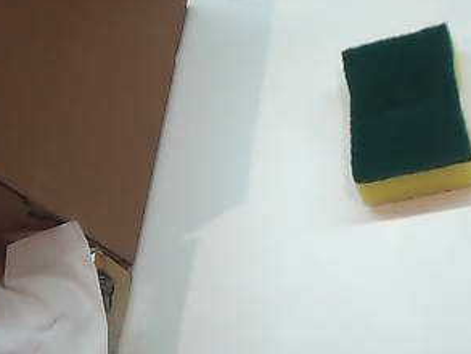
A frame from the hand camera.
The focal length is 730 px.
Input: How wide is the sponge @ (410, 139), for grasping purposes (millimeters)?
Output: around 66 mm
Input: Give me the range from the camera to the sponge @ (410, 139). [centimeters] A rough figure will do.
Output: around 42 cm
